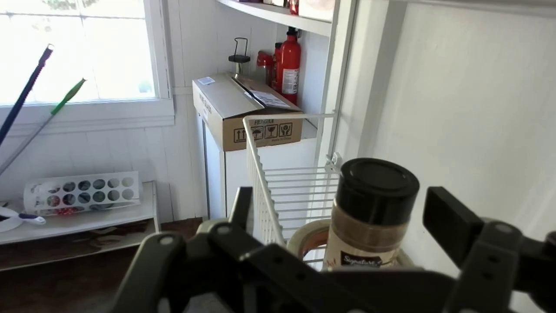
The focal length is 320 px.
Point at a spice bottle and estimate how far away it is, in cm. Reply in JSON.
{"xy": [377, 184], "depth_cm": 16.7}
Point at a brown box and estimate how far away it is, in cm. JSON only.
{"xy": [224, 91], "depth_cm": 105.8}
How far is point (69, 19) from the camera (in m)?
1.185
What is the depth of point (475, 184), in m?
0.211
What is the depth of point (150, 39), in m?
1.276
